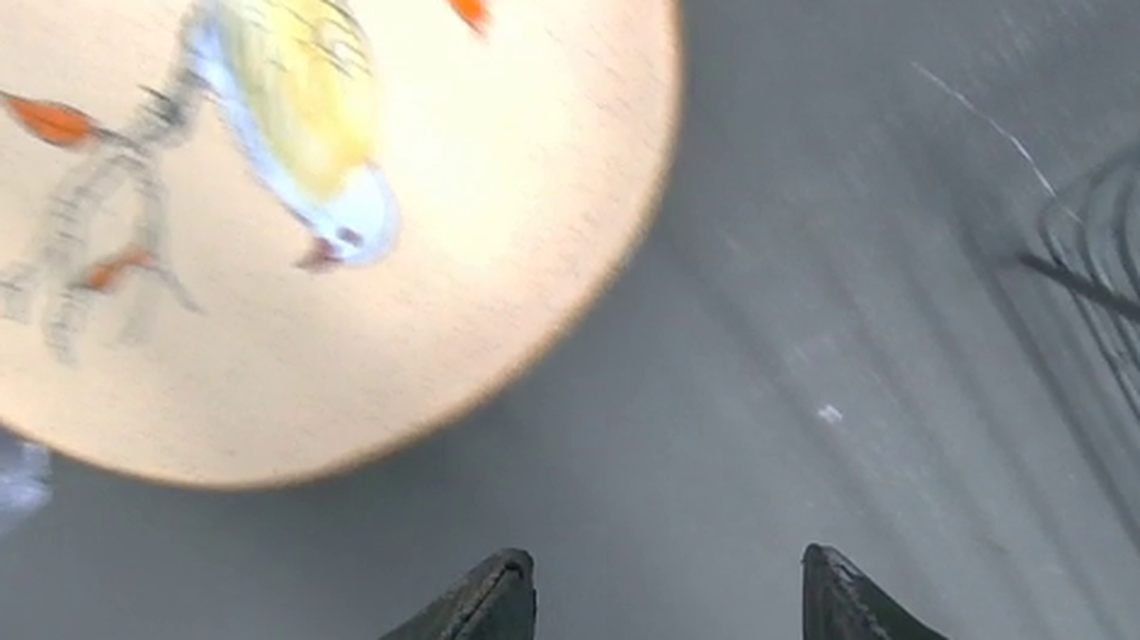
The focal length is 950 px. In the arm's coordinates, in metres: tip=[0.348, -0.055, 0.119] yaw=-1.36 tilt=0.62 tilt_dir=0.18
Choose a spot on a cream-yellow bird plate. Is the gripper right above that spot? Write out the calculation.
Cream-yellow bird plate: pixel (260, 158)
Spot straight below the gripper: (661, 426)
Offset right in the image ≈ -0.092 m
Offset up in the image ≈ 0.069 m
Image right, in the arm's axes = (cos(yaw), sin(yaw)) = (cos(-1.36), sin(-1.36)) = (0.209, -0.978)
Image up, in the arm's axes = (-sin(yaw), cos(yaw)) = (0.978, 0.209)
Move = offset right × image right + offset up × image up = -0.092 × (0.209, -0.978) + 0.069 × (0.978, 0.209) = (0.048, 0.104) m
Goal = tip + move = (0.348, -0.055) + (0.048, 0.104) = (0.396, 0.049) m
Length of the move = √(0.048² + 0.104²) = 0.115 m
Lined up (within 0.02 m)? 0.115 ≥ 0.02, so no
